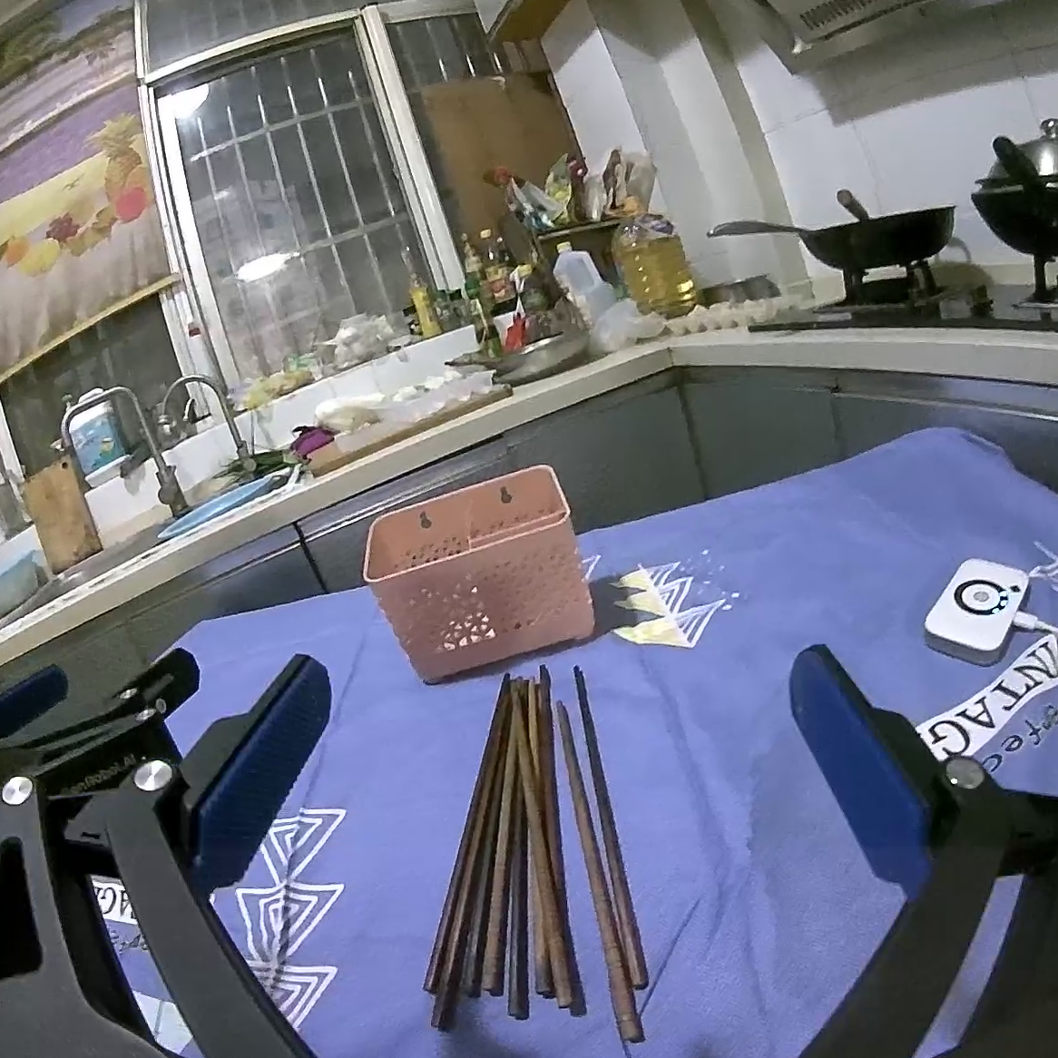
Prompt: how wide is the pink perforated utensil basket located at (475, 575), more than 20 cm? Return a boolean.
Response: False

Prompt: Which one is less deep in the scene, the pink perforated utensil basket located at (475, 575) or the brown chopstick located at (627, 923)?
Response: The brown chopstick

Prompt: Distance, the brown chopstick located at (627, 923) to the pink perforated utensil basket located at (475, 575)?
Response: 26.2 cm

